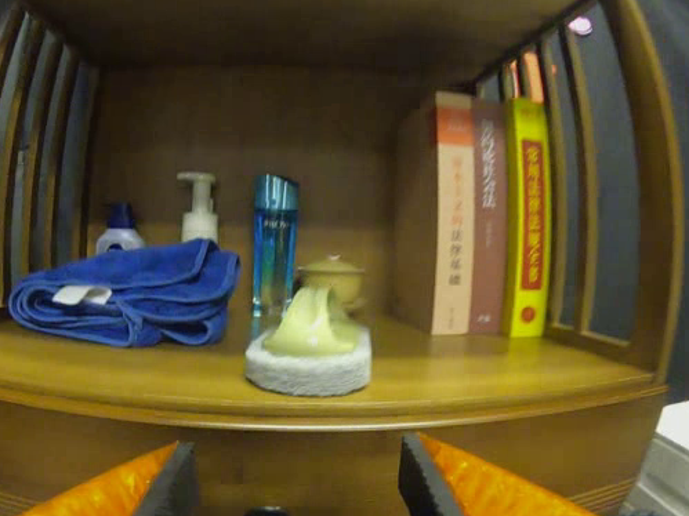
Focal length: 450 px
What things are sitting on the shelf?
Towel, bottles, scrubber brush, lidded pot, books
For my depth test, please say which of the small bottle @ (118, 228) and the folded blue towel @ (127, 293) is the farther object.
The small bottle
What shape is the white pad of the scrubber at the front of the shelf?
Rounded oblong
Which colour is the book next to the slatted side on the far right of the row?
Yellow
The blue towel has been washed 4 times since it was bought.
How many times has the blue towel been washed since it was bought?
The blue towel has been washed 4 times.
